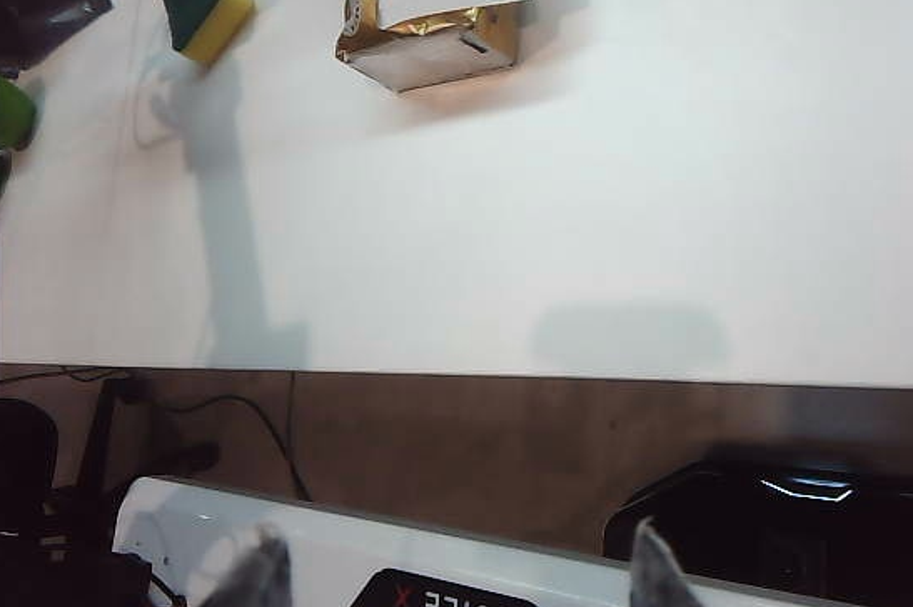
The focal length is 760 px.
Query: How far should I advance the hand so its fingertips are level with the tissue pack at 449,45?
Result: 0.352 m
Query: Is the tissue pack at 449,45 left or right of the gripper, and by how much?
Result: Left 0.046 m
